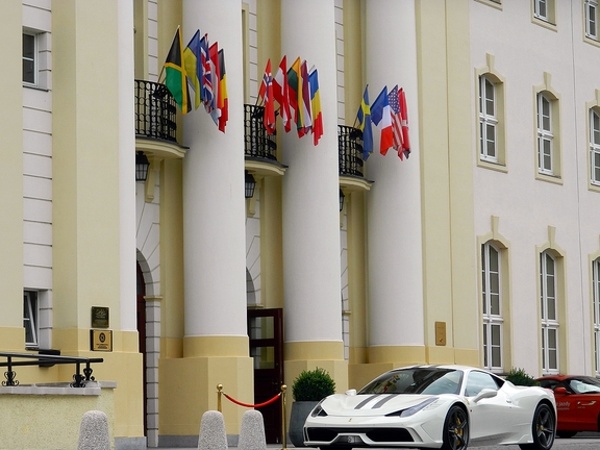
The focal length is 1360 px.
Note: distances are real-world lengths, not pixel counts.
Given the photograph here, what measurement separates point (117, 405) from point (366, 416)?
6.02 meters

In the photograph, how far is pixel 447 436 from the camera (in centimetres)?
1899

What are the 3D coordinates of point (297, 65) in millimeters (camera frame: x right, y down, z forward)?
(-54, -3322, 28314)

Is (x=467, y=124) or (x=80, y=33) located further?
(x=467, y=124)

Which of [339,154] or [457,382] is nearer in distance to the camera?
[457,382]

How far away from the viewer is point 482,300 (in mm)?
35093

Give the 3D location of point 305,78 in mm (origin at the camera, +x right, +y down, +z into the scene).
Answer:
(120, -3057, 28469)

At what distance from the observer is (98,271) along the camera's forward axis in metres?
23.6

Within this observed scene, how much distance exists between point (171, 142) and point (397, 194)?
7.27 metres

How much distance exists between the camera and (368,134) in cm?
3088

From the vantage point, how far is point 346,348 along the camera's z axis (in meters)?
31.2

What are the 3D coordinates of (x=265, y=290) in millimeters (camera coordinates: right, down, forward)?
(-752, 1403, 29381)

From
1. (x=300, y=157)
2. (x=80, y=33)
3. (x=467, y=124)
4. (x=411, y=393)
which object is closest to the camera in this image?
(x=411, y=393)

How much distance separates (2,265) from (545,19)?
70.9 ft

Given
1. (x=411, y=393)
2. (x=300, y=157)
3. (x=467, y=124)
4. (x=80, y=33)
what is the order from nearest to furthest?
1. (x=411, y=393)
2. (x=80, y=33)
3. (x=300, y=157)
4. (x=467, y=124)

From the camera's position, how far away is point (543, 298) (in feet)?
124

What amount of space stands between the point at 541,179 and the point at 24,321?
1868 centimetres

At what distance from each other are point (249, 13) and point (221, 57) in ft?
11.0

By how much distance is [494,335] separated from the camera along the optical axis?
118ft

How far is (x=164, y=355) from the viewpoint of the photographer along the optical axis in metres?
26.7

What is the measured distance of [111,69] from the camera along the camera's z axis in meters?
24.3

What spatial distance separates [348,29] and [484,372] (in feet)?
43.1

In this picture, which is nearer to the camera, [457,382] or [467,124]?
[457,382]
